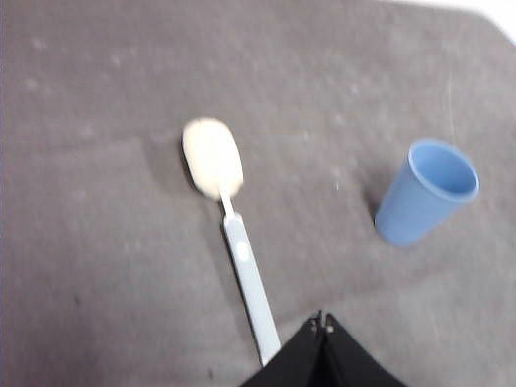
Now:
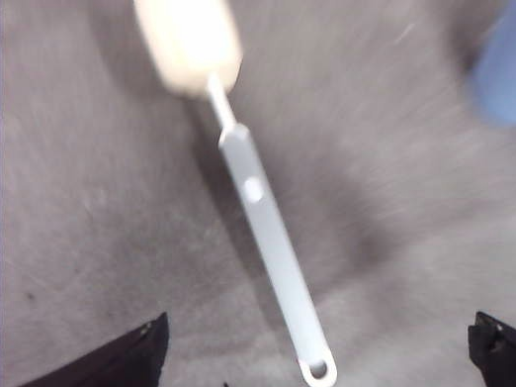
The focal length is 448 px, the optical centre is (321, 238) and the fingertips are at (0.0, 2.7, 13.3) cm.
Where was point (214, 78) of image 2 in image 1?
[223, 189]
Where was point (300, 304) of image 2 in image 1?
[266, 321]
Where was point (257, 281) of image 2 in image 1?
[236, 311]
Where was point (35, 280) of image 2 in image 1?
[82, 290]
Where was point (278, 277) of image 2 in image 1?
[253, 304]
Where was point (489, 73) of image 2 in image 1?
[385, 212]
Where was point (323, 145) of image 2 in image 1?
[285, 238]
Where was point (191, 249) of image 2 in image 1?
[194, 286]
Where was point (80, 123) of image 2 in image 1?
[129, 201]
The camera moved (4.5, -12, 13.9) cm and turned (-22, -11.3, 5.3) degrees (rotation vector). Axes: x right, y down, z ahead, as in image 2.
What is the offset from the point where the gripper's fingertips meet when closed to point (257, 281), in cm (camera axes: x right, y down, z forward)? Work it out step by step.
In image 1: (236, 311)
Lens distortion: small
Corrected for the turn = (236, 311) rotated by (22, 11.3, -5.3) degrees = (325, 140)
Disparity in y = 140 − 281 = -141 px
Pixels from centre = 140 − 238 = -98 px
Depth = (focal length × move down − pixels from centre × move ahead) / disparity = (448 × (-12) − (-98) × 13.9) / (-141) = (-5376 − (-1362.2)) / (-141) = -4013.8 / (-141) = 28.5 cm
Right of the camera = (x − centre x) × depth / focal length = (257 − 321) × 28.5 / 448 = -4.1 cm
Down from the camera = (y − centre y) × depth / focal length = (281 − 238) × 28.5 / 448 = 2.7 cm
Offset = (right, down, depth) − fingertips = (-4.1, 2.7, 28.5) − (0.0, 2.7, 13.3) = (-4.1, 0.0, 15.2) cm
Between the fingers? no
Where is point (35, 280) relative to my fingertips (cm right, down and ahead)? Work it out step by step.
In image 1: (82, 290)
Lens distortion: small
Corrected for the turn = (82, 290) rotated by (22, 11.3, -5.3) degrees = (181, 134)
Disparity in x = 181 − 35 = 146 px
Pixels from centre = 181 − 321 = -140 px
Depth = (focal length × move right − pixels from centre × move ahead) / disparity = (448 × 4.5 − (-140) × 13.9) / 146 = (2016 − (-1946)) / 146 = 3962 / 146 = 27.1 cm
Right of the camera = (x − centre x) × depth / focal length = (35 − 321) × 27.1 / 448 = -17.3 cm
Down from the camera = (y − centre y) × depth / focal length = (280 − 238) × 27.1 / 448 = 2.5 cm
Offset = (right, down, depth) − fingertips = (-17.3, 2.5, 27.1) − (0.0, 2.7, 13.3) = (-17.3, -0.2, 13.8) cm
Between the fingers? no
